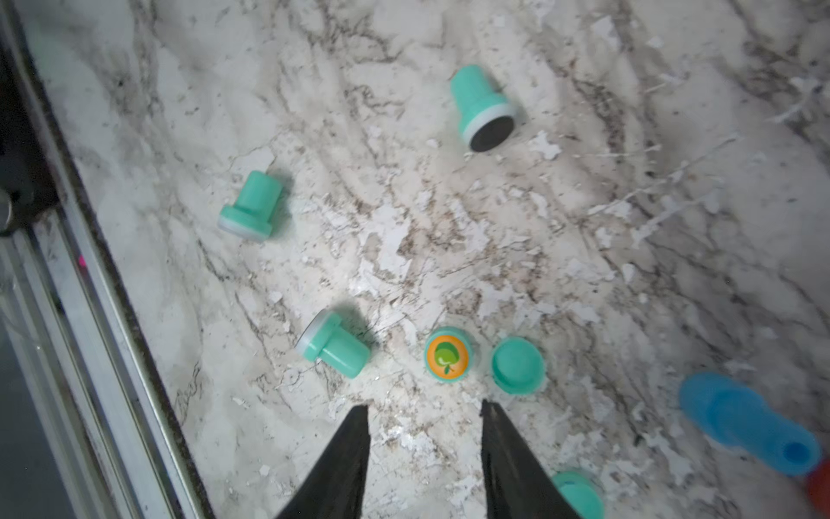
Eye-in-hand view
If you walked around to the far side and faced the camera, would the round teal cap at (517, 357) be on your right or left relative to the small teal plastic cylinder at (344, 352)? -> left
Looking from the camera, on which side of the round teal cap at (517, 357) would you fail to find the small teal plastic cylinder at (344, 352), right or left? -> right
